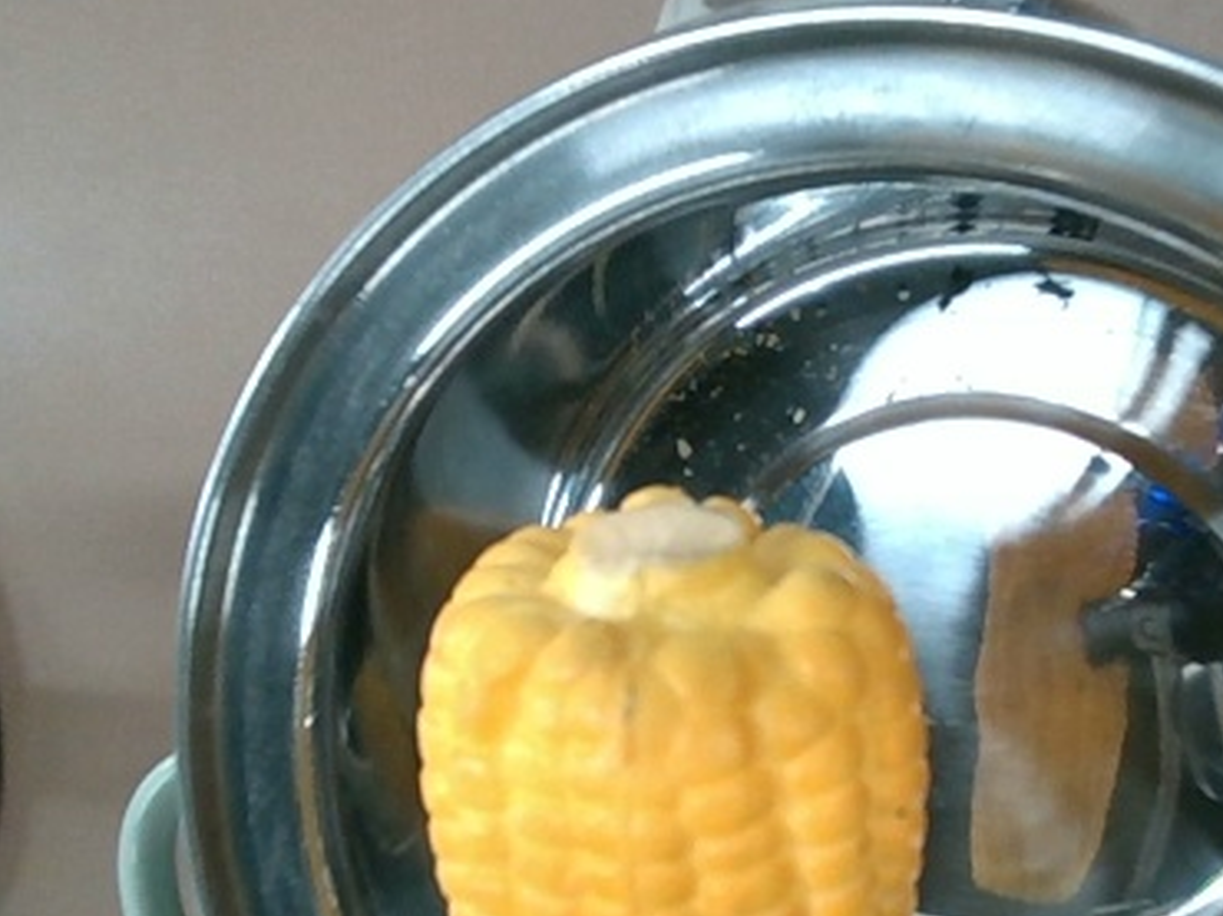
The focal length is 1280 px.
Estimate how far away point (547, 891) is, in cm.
11.1
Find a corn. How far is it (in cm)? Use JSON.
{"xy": [672, 725], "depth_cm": 10.5}
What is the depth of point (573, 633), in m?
0.110
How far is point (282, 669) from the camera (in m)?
0.193
